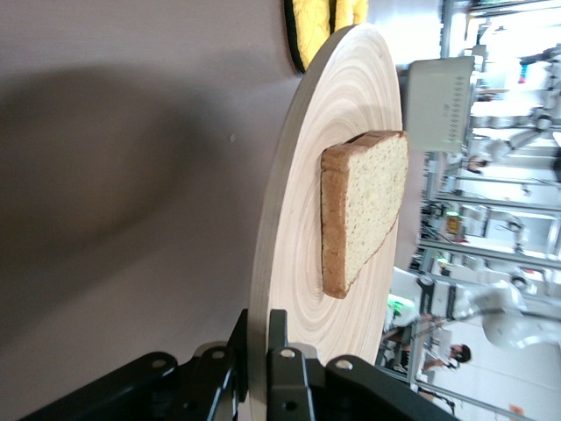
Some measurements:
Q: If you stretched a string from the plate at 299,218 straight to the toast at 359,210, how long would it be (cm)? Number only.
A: 6.8
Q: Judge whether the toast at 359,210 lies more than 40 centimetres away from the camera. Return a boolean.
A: false
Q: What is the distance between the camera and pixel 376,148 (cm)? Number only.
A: 25.2
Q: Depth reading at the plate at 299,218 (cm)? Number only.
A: 20.2
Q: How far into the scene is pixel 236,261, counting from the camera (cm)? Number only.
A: 35.5
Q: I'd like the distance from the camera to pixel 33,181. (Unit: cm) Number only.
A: 18.0
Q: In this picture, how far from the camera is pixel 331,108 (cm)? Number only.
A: 21.3
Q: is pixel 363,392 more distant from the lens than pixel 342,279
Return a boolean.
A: false
